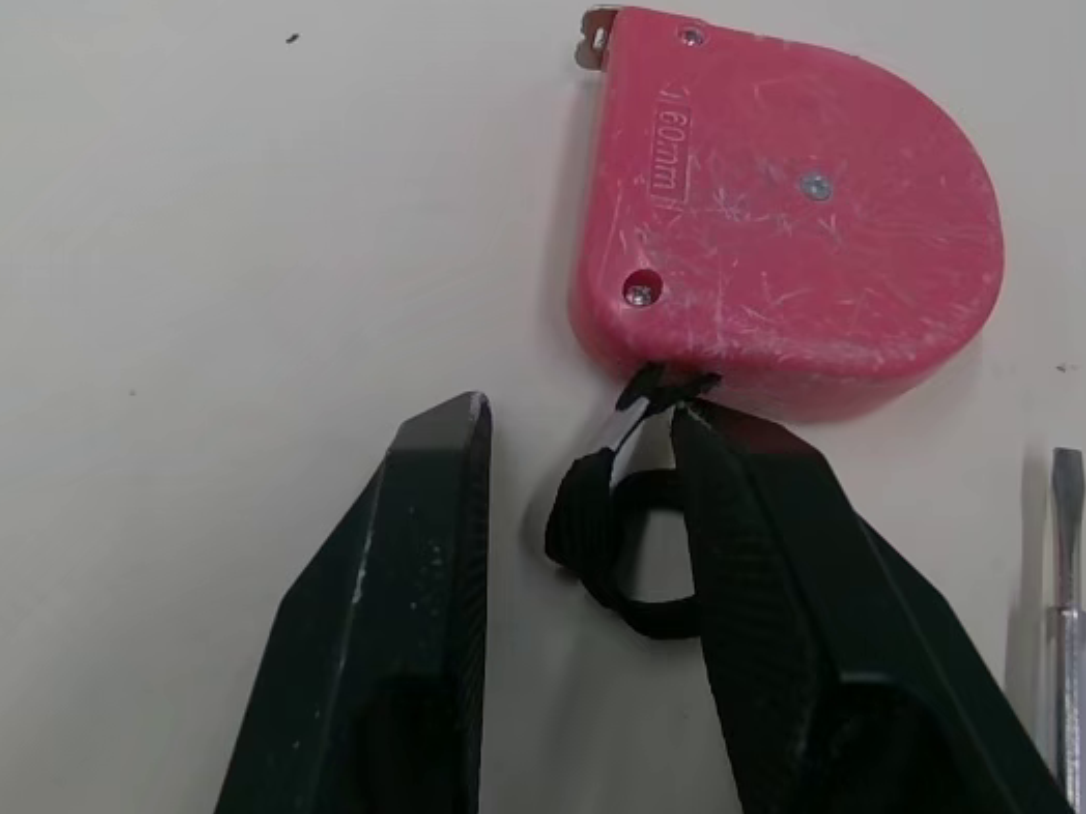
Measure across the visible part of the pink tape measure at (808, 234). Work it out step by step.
Physical span: about 5.8 cm
Edge pixels: (590, 185), (1002, 279)
Apparent span = sqrt((1002 - 590)^2 + (279 - 185)^2) = 423 px
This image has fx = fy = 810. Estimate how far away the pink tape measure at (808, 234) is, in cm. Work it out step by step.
Depth = focal length * physical span / apparent span = 810 * 5.8 / 423 = 11.1 cm
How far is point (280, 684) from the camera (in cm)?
6.0
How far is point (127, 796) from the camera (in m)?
0.086
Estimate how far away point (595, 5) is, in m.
0.149
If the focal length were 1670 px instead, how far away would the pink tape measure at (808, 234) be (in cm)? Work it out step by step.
Depth = focal length * physical span / apparent span = 1670 * 5.8 / 423 = 22.9 cm
